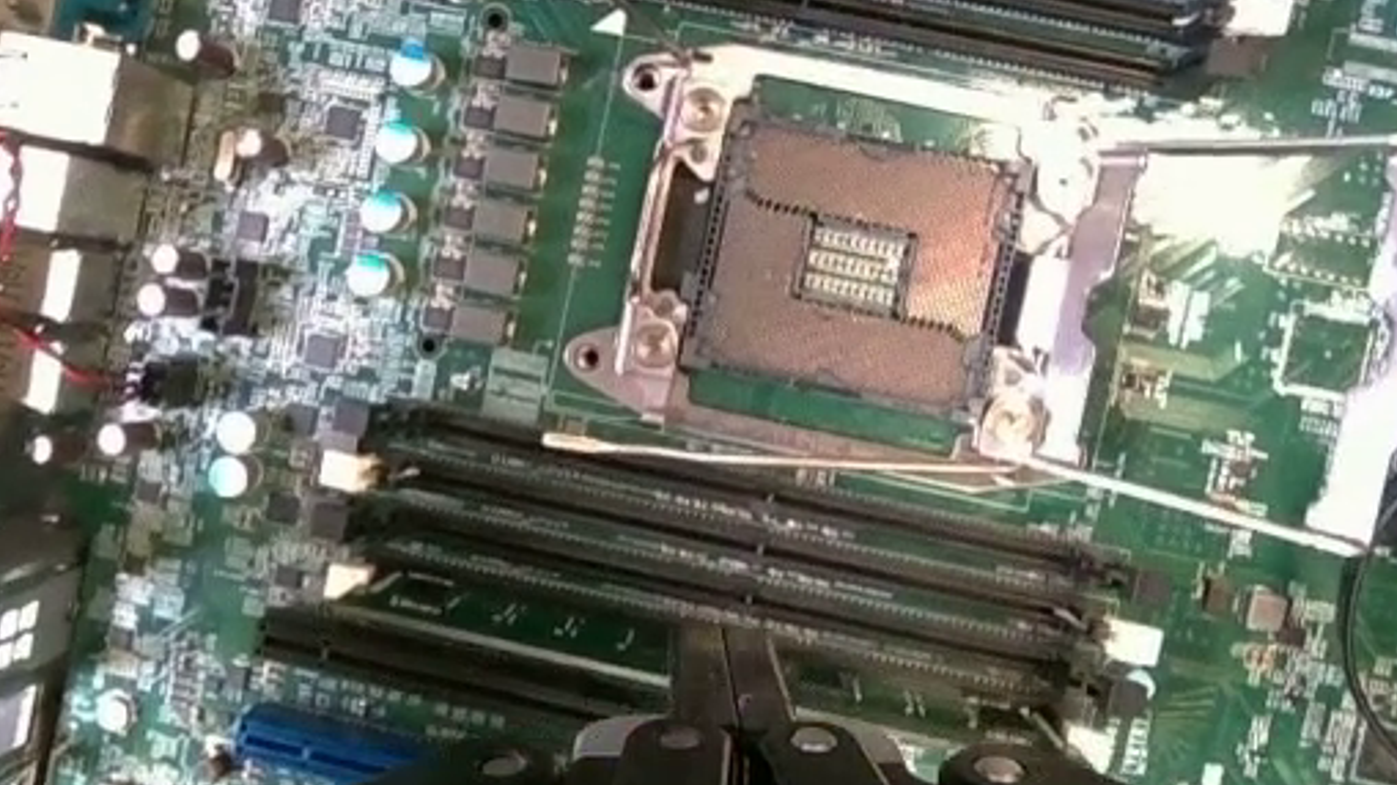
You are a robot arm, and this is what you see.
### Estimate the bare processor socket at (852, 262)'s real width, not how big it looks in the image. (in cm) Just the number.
5.8

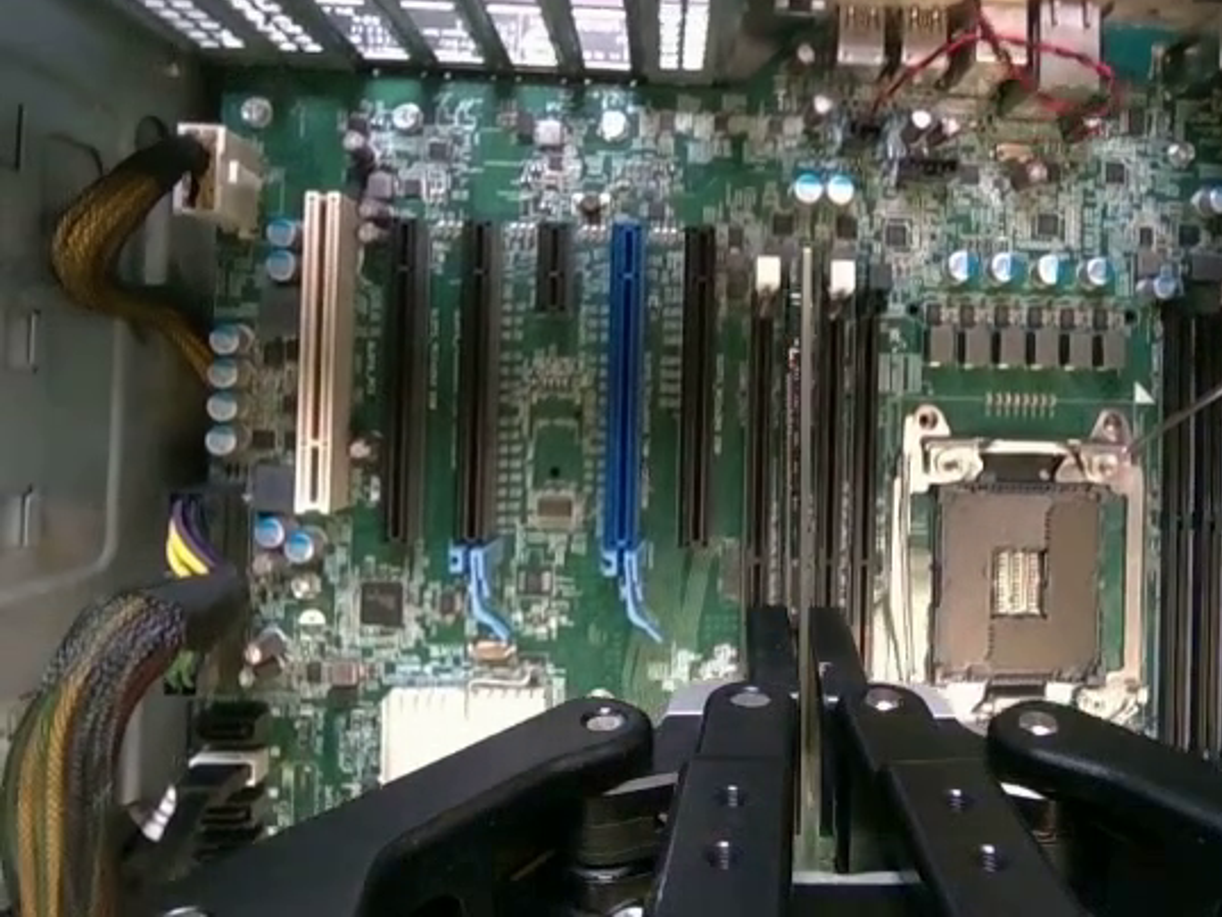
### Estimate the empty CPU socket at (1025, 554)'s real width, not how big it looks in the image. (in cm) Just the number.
4.8

